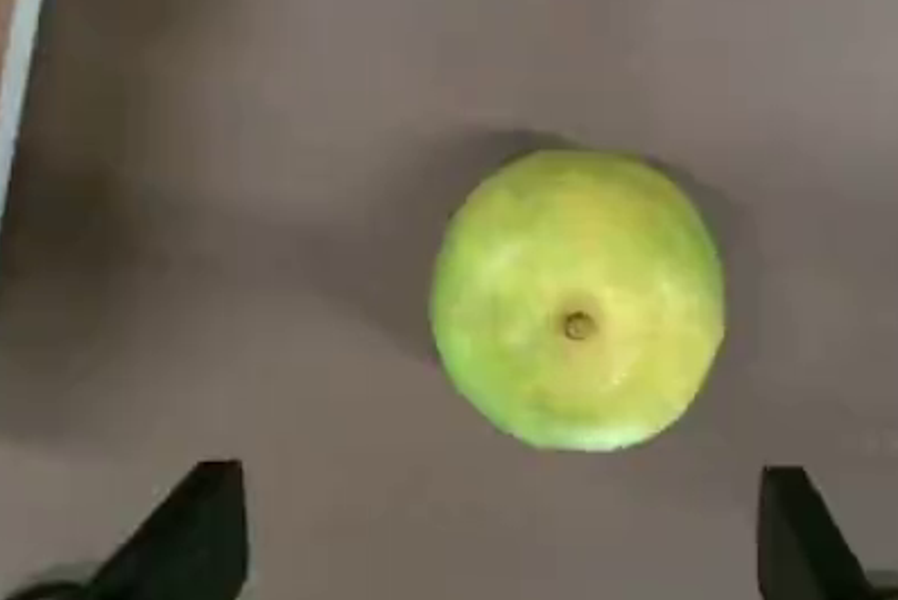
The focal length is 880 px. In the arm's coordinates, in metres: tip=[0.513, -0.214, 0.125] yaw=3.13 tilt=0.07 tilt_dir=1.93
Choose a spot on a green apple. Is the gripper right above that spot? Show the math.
Green apple: at (577, 304)
Spot straight below the gripper: (518, 352)
Gap right in the picture ≈ 0.015 m
Gap up in the picture ≈ 0.012 m
Picture right, in the arm's axes = (cos(yaw), sin(yaw)) = (cos(3.13), sin(3.13)) = (-1.000, 0.012)
Picture up, in the arm's axes = (-sin(yaw), cos(yaw)) = (-0.012, -1.000)
Move = gap right * picture right + gap up * picture up = 0.015 * (-1.000, 0.012) + 0.012 * (-0.012, -1.000) = (-0.015, -0.012) m
New position = tip + move = (0.513, -0.214) + (-0.015, -0.012) = (0.498, -0.226) m
Length of the move = sqrt((-0.015)^2 + (-0.012)^2) = 0.019 m
Lined up (within 0.02 m)? 0.019 < 0.02, so yes
